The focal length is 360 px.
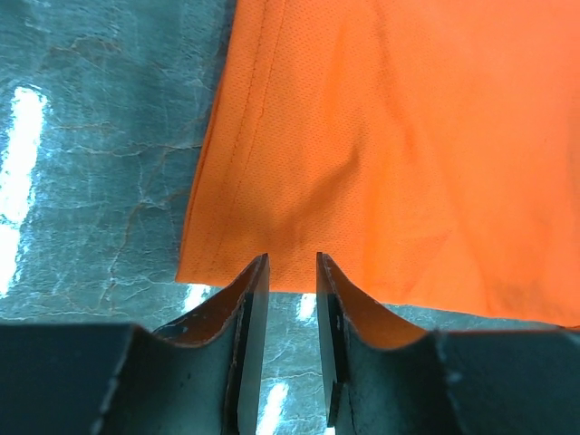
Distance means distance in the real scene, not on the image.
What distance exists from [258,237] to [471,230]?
148 mm

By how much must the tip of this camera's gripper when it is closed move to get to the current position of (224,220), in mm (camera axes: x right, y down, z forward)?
(-29, -18, 4)

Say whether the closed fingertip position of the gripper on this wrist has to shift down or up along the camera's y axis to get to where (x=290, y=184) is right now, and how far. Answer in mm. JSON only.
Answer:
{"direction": "up", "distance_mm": 35}

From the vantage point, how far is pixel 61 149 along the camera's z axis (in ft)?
0.399

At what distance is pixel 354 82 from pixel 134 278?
0.129m

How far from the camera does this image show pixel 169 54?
12.8 cm

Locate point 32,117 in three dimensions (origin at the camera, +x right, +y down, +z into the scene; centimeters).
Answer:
(-8.7, -3.4, 11.6)

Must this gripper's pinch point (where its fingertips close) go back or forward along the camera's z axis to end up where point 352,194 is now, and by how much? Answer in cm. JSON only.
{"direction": "forward", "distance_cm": 2.9}

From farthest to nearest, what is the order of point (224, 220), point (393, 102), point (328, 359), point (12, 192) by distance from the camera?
point (393, 102)
point (224, 220)
point (12, 192)
point (328, 359)

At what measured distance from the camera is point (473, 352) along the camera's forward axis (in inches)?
1.26

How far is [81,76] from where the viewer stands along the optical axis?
11.8cm

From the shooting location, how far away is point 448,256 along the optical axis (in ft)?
0.744

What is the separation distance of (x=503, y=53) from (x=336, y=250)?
149 mm

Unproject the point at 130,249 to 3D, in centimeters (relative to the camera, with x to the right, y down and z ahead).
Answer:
(-6.6, 1.2, 14.1)

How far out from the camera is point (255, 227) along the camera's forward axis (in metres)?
0.161

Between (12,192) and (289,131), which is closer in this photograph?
(12,192)

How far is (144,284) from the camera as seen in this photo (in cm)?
14.8

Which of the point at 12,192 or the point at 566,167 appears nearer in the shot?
the point at 12,192

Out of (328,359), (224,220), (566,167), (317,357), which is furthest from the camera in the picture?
(566,167)

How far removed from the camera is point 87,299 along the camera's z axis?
13.9cm

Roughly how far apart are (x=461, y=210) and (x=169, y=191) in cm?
17.4

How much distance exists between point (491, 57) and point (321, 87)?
112mm

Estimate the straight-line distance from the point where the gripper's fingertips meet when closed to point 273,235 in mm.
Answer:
22

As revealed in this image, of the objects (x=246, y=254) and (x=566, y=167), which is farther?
(x=566, y=167)

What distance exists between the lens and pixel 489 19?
0.622 ft

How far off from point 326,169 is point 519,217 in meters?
0.169

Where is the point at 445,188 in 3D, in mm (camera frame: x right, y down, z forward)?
(88, -18, 208)
